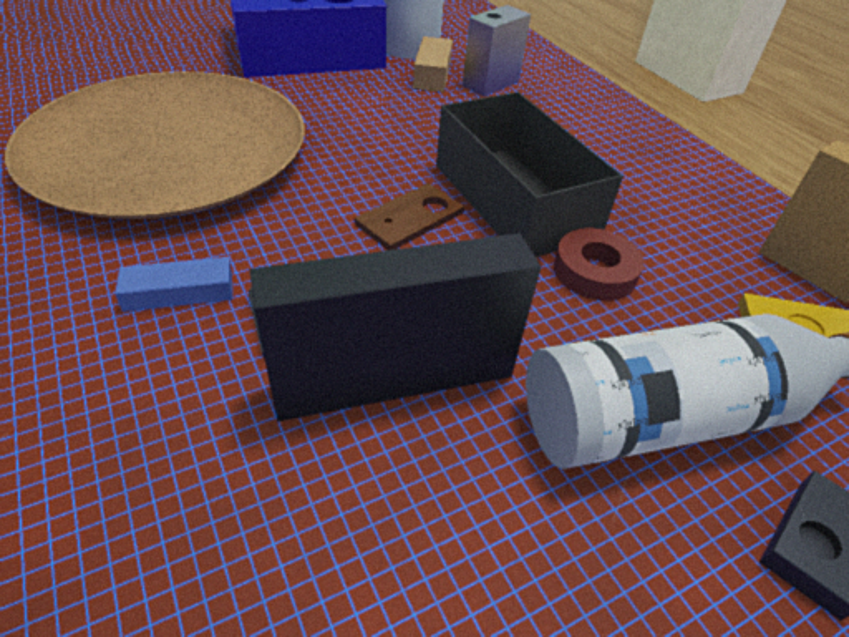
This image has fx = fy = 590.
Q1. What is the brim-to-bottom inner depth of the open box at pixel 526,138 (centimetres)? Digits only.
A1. 6.1

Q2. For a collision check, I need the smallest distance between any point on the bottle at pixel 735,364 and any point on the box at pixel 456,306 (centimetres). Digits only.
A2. 1.6

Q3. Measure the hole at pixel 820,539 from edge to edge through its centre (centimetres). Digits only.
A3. 2.2

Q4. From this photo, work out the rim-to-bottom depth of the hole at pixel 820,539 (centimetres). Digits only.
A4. 0.7

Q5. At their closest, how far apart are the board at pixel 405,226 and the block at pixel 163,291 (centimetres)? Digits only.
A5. 11.4

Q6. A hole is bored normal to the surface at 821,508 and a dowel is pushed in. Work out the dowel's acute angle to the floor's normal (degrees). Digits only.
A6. 0

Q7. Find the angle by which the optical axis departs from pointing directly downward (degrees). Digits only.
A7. 44

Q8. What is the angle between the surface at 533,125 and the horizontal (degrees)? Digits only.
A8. 90

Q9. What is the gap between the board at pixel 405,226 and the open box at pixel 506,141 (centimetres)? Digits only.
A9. 1.3

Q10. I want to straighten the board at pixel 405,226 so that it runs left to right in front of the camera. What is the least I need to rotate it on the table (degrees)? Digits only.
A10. 43

